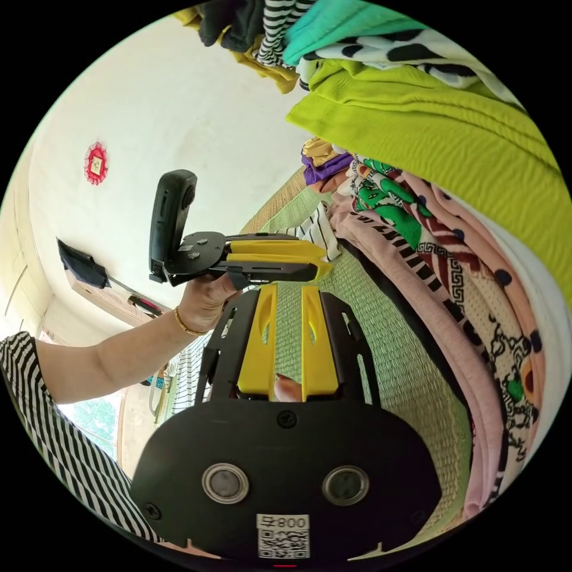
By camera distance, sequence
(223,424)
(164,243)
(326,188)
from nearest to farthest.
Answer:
(223,424) → (164,243) → (326,188)

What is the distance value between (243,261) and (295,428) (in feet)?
0.474

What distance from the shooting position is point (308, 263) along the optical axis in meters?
0.159

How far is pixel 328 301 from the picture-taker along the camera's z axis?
0.330 ft

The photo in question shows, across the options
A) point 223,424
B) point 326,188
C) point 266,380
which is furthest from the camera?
point 326,188

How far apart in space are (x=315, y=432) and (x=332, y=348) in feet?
0.132

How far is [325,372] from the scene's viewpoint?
0.065 metres

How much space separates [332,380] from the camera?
0.204 ft

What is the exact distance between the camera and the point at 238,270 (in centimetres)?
15.4

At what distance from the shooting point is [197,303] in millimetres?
180

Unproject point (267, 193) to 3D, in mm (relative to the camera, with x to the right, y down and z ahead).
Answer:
(-124, -554, 861)

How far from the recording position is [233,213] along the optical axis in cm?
92.9

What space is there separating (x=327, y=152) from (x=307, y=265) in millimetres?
364

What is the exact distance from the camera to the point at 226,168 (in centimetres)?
70.9

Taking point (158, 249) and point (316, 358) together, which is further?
point (158, 249)

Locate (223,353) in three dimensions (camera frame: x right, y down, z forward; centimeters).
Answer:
(-3.0, 2.8, 7.0)

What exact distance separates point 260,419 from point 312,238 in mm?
349

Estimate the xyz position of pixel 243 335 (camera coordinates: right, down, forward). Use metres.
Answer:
(-0.022, 0.022, 0.079)

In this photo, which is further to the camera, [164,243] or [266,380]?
[164,243]

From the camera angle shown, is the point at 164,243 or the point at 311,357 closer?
the point at 311,357

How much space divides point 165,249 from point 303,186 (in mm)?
593

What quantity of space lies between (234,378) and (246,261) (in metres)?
0.118

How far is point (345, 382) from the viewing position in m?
0.061
